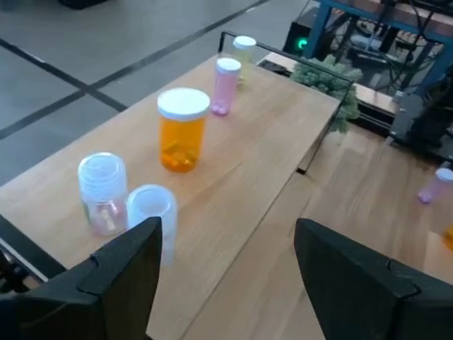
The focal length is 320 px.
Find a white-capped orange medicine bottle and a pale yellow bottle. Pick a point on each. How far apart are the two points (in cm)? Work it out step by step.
White-capped orange medicine bottle: pixel (183, 103), depth ~ 27.2 cm
Pale yellow bottle: pixel (244, 43), depth ~ 39.6 cm
Gap in the image plane ~ 12.5 cm
Depth gap = 39.6 - 27.2 = 12.4 cm
Straight-line distance = sqrt(gap in the image plane**2 + depth gap**2) = sqrt(12.5**2 + 12.4**2) = 17.6 cm
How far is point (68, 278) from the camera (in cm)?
6.4
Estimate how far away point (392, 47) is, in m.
2.696
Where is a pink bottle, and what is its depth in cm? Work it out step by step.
Position in the image: (228, 66)
Edges: (223, 115), (229, 58)
Span in the image = sqrt((229 - 223)**2 + (115 - 58)**2) = 57 px
Actual span ~ 6.6 cm
Depth = focal length * actual span / span in the image = 320 * 6.6 / 57 = 37.1 cm
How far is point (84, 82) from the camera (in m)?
2.221
